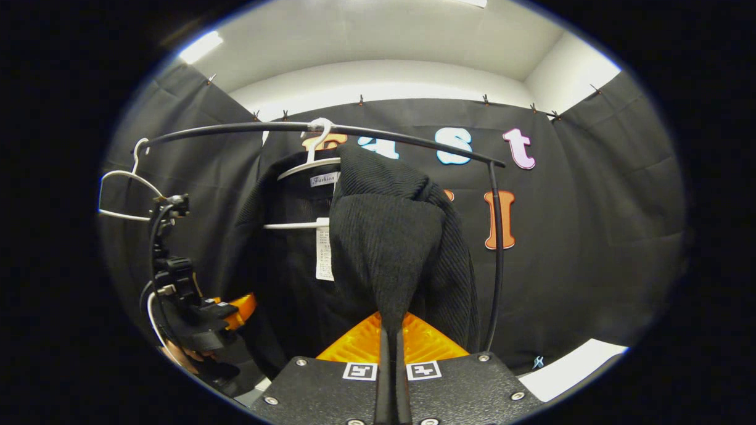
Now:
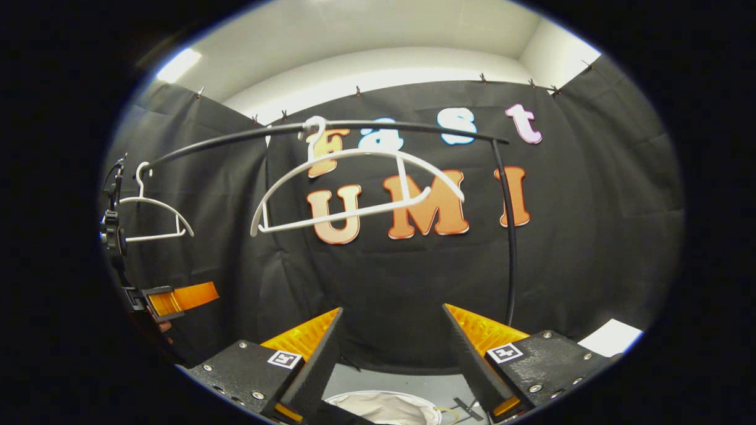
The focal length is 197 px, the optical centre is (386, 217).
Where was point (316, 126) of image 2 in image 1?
[321, 127]
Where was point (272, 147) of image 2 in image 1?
[267, 146]
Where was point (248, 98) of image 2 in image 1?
[252, 93]
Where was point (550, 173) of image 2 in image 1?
[539, 198]
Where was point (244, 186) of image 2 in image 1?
[234, 181]
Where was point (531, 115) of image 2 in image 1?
[527, 140]
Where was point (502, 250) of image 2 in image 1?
[485, 272]
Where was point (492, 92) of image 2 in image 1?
[492, 114]
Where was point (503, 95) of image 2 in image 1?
[503, 118]
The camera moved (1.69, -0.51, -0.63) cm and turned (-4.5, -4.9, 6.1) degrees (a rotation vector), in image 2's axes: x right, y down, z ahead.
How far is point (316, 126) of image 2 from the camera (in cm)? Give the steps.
In image 1: (321, 127)
Lens distortion: too large to triangulate
Estimated depth ≈ 30.2 cm
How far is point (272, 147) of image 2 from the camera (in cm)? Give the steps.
In image 1: (267, 146)
Lens distortion: too large to triangulate
Estimated depth ≈ 115.3 cm
